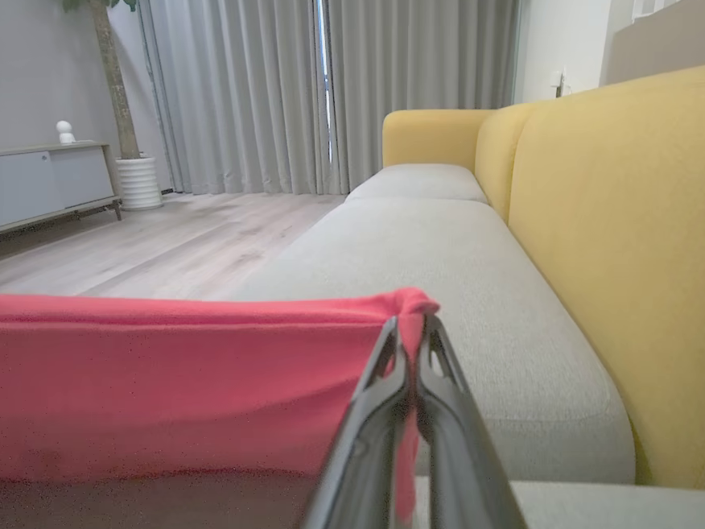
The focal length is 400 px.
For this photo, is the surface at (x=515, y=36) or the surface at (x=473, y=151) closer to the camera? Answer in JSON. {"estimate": "surface at (x=473, y=151)"}
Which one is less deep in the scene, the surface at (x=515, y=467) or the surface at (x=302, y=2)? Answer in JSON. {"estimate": "surface at (x=515, y=467)"}
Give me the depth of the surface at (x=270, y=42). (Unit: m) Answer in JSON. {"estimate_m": 3.35}
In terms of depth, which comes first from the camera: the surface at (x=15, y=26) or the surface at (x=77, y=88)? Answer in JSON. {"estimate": "surface at (x=15, y=26)"}
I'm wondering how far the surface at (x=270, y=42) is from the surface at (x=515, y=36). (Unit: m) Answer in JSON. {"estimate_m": 1.89}
